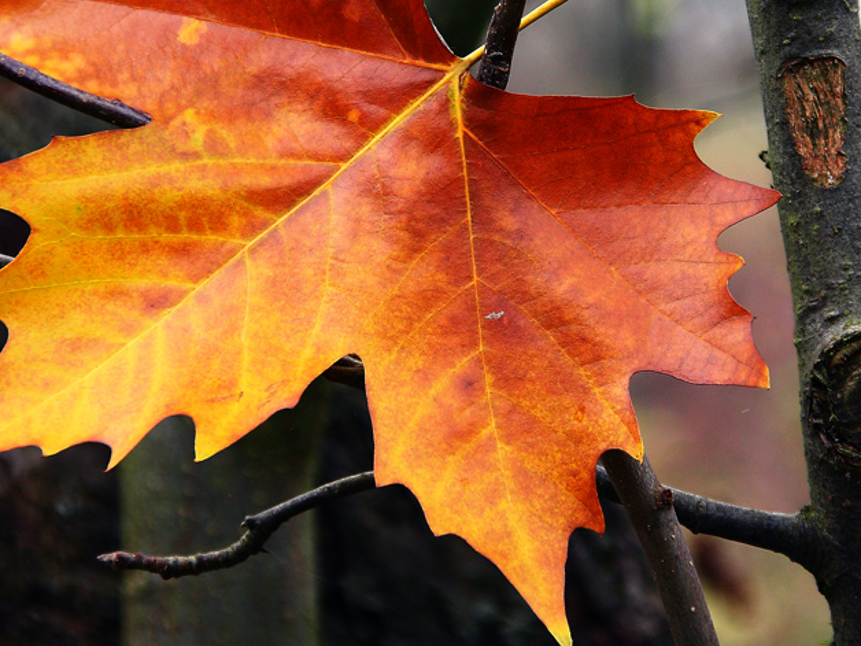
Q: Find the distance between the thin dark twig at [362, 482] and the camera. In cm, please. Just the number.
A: 20.7
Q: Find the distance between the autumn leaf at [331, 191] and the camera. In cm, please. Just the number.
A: 19.7
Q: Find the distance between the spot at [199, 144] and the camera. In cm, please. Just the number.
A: 19.3
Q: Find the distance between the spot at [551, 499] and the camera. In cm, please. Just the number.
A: 18.4
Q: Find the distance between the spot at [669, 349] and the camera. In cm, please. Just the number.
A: 18.9
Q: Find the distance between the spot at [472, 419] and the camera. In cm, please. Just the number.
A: 18.8
